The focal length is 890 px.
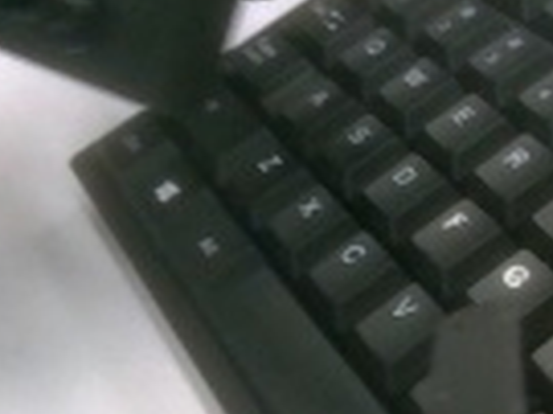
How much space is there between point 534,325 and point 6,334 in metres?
0.136

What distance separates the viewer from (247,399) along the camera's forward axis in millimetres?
168

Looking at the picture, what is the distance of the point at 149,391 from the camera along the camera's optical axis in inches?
7.86

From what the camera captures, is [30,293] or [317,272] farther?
[30,293]

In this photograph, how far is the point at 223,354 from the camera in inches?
7.02

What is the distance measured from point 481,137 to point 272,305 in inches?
2.14

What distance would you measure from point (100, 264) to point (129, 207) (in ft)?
0.075

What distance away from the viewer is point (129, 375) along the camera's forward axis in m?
0.205

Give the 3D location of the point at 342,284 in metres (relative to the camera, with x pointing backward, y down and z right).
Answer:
(-0.171, 0.015, 0.013)

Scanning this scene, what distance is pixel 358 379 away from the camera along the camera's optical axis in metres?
0.161

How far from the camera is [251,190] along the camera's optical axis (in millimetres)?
201

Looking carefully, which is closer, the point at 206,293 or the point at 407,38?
the point at 206,293

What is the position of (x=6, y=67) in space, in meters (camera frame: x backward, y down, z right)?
(-0.318, -0.043, -0.084)

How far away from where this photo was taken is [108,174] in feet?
0.759

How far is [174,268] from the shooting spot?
199mm

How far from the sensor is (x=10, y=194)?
0.269 metres

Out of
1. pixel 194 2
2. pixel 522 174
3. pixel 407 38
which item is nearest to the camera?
pixel 194 2

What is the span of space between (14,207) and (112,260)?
0.147 ft

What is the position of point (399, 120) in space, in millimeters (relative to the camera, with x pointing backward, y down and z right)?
(-197, -19, 27)

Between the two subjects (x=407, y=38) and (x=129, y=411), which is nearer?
(x=129, y=411)

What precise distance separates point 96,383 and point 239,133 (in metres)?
0.065

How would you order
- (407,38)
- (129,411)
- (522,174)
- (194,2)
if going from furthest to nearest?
1. (407,38)
2. (129,411)
3. (522,174)
4. (194,2)

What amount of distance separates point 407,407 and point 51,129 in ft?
0.552
